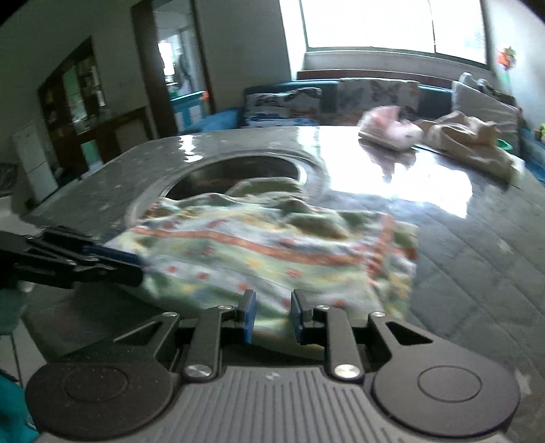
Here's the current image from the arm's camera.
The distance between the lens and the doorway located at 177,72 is 332.2 centimetres.
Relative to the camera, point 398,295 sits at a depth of 16.7 centimetres.
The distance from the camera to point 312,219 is 24.4 centimetres.
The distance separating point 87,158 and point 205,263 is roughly 446.2 centimetres.
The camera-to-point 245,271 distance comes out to 19.4 centimetres.
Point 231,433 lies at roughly 3.6 centimetres from the camera.
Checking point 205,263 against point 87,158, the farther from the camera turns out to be point 87,158.
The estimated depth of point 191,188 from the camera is 40.9 centimetres.
